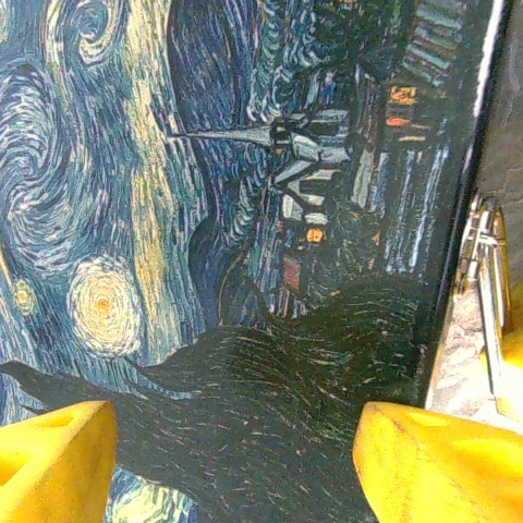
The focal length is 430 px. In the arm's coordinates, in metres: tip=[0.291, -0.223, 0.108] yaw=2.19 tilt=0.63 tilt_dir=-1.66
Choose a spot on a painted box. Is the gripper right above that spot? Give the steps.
Painted box: pixel (155, 217)
Spot straight below the gripper: (264, 398)
Gap right in the image ≈ -0.031 m
Gap up in the image ≈ 0.046 m
Image right, in the arm's axes = (cos(yaw), sin(yaw)) = (cos(2.19), sin(2.19)) = (-0.580, 0.814)
Image up, in the arm's axes = (-sin(yaw), cos(yaw)) = (-0.814, -0.580)
Move = gap right · image right + gap up · image up = -0.031 · (-0.580, 0.814) + 0.046 · (-0.814, -0.580) = (-0.019, -0.052) m
Goal = tip + move = (0.291, -0.223) + (-0.019, -0.052) = (0.272, -0.275) m
Distance to move = √((-0.019)² + (-0.052)²) = 0.055 m
Lined up (within 0.02 m)? 0.055 ≥ 0.02, so no
